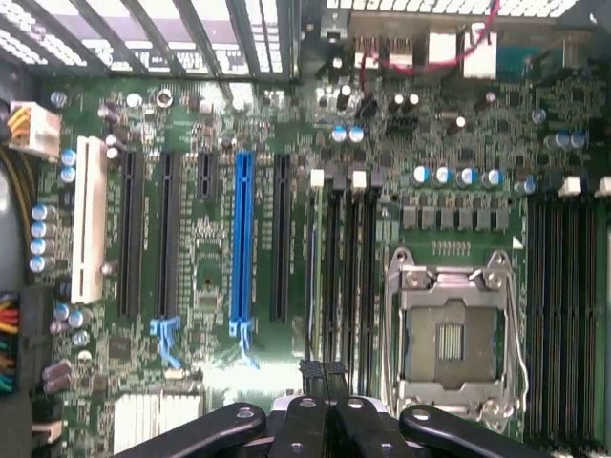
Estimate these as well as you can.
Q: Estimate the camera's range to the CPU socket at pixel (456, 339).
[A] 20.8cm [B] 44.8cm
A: [A]
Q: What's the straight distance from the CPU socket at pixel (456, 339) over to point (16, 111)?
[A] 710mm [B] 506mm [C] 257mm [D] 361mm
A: [C]
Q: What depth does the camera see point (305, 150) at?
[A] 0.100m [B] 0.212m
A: [B]
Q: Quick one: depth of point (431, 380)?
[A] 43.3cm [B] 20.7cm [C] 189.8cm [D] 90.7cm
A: [B]
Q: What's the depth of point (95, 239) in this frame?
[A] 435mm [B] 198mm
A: [B]
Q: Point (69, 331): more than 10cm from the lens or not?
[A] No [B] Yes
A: [B]
